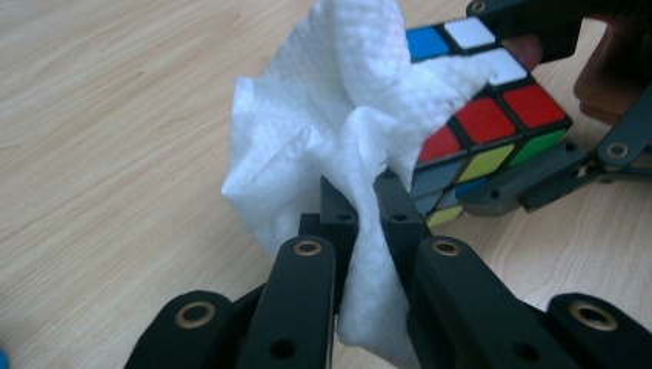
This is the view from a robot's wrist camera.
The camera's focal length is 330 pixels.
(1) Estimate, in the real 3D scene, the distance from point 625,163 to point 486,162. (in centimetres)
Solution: 4cm
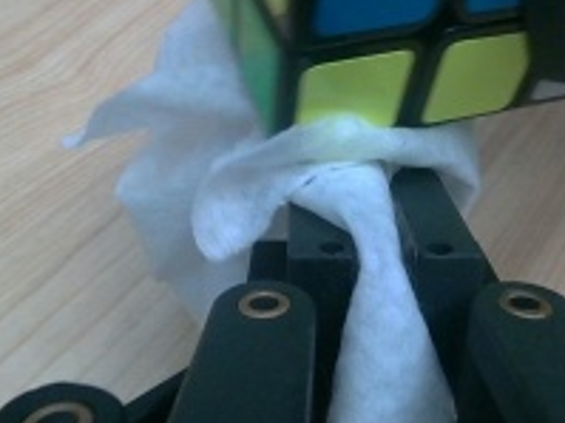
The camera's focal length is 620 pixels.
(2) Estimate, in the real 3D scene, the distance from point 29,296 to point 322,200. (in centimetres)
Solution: 10cm
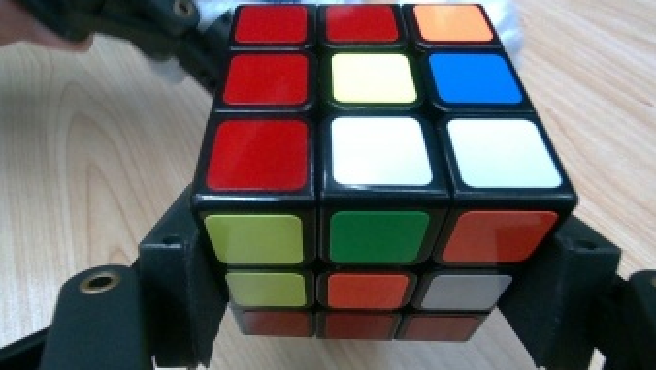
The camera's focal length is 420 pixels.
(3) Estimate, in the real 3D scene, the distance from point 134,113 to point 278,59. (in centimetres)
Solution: 17cm
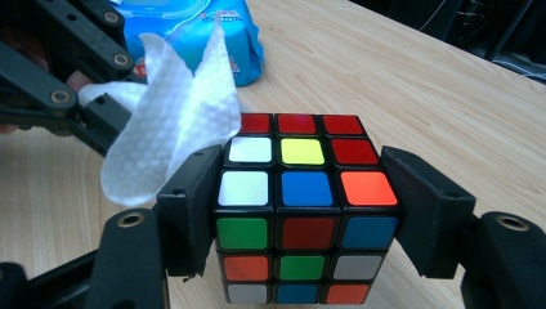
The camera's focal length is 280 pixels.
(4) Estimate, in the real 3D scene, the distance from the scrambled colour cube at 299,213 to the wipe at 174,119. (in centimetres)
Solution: 6cm
